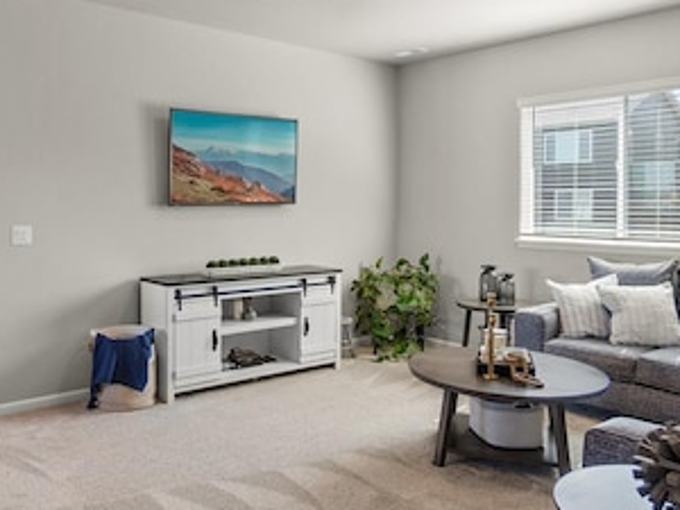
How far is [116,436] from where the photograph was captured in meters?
3.78

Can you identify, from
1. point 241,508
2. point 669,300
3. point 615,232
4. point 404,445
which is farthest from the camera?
point 615,232

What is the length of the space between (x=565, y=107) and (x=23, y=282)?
166 inches

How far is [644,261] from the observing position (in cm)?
515

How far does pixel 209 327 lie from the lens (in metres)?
4.68

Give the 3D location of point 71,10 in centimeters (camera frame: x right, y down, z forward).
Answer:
(-177, -161, 427)

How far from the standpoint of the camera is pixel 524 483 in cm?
339

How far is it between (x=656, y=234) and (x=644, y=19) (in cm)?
152

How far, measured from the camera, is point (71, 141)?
434 centimetres

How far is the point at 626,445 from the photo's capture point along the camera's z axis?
2.30 meters

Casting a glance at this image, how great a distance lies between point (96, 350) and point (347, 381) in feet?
6.09

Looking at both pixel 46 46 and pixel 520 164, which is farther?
pixel 520 164

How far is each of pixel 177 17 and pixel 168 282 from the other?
1.91 meters

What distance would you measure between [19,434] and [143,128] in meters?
2.20

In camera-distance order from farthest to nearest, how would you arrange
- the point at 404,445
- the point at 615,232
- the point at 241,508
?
1. the point at 615,232
2. the point at 404,445
3. the point at 241,508

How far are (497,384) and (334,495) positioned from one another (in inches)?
36.2

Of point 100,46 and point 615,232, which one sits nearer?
point 100,46

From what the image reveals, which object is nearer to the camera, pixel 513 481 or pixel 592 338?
pixel 513 481

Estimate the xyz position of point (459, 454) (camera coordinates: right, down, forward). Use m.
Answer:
(0.59, 1.02, 3.64)

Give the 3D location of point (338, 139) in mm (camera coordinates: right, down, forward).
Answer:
(-37, -1041, 6136)

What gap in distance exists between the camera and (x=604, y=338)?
460 cm

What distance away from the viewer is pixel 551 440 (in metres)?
3.82

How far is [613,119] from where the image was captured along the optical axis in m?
5.32
